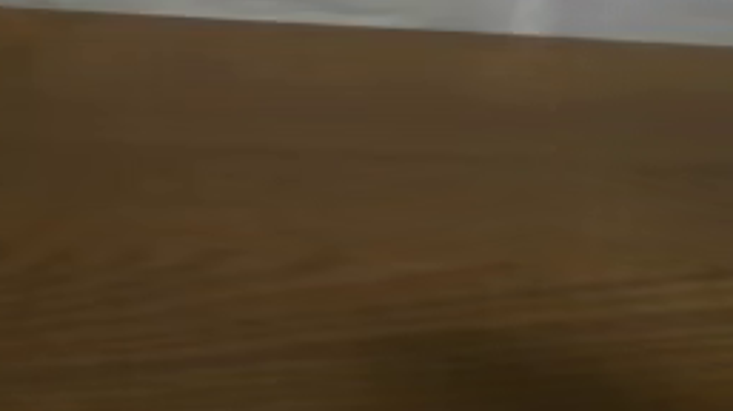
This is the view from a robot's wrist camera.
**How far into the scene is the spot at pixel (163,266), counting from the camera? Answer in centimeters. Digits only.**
39.7

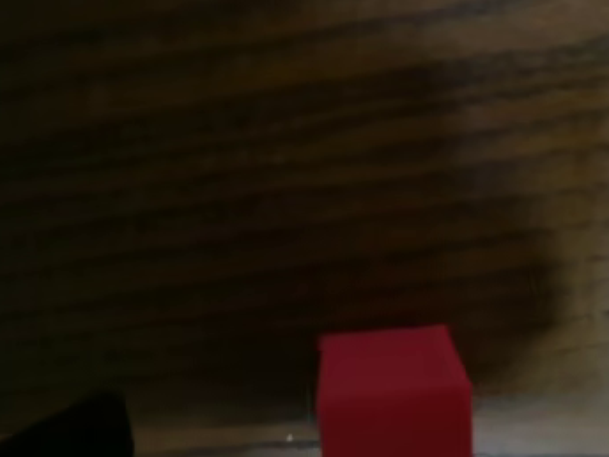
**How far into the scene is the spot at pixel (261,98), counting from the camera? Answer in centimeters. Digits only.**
11.0

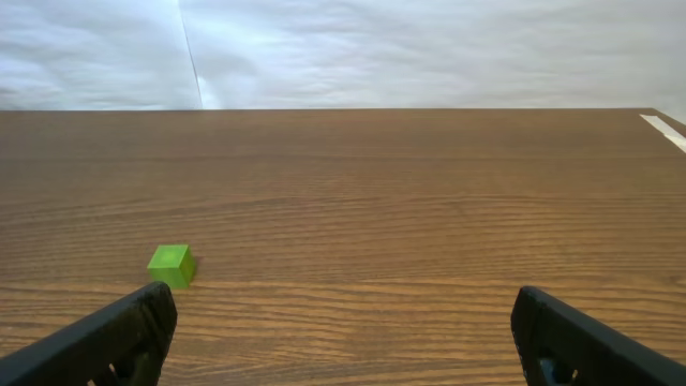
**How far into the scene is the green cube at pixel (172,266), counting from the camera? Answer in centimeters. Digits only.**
28.7

